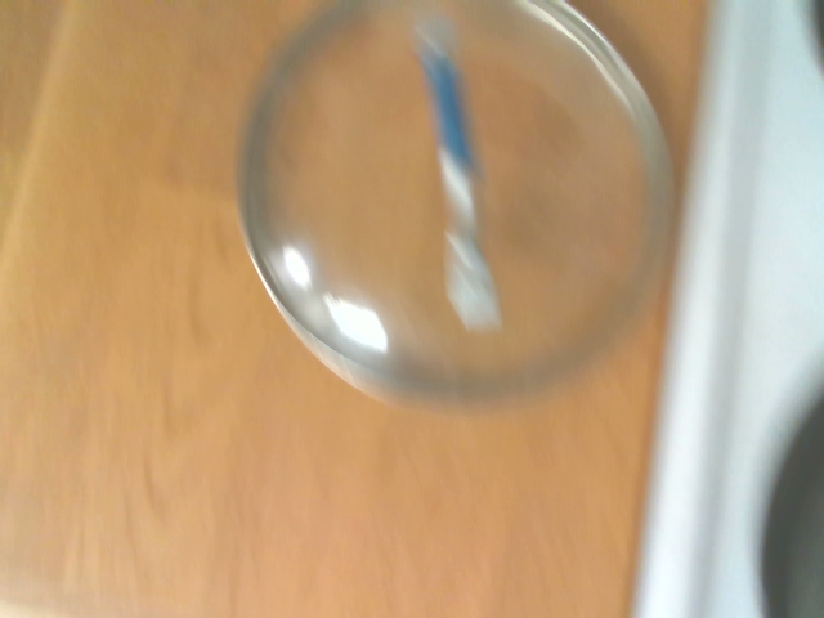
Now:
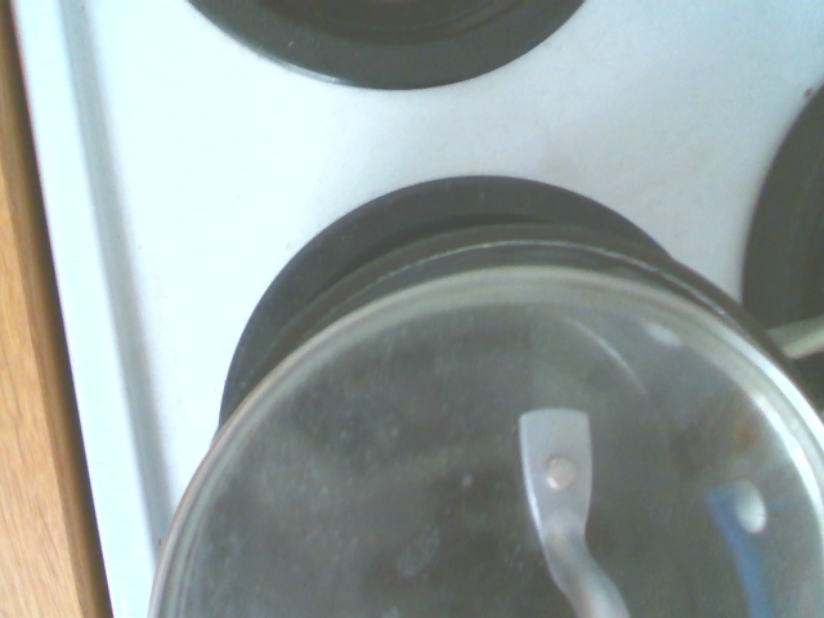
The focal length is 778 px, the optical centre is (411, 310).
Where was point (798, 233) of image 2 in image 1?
out of view
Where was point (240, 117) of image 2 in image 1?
out of view
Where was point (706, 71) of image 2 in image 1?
out of view
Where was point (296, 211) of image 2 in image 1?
out of view
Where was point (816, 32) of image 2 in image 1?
out of view
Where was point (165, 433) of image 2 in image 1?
[737, 465]
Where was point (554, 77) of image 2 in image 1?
out of view
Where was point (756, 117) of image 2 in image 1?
out of view
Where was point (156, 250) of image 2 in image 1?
[793, 309]
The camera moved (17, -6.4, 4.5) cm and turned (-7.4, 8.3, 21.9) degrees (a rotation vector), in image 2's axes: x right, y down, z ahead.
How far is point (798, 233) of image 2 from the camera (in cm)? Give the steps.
In image 1: out of view, so can't triangulate
Depth by eye ≈ 28.0 cm
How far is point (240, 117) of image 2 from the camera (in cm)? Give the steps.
In image 1: out of view, so can't triangulate
Depth by eye ≈ 26.5 cm
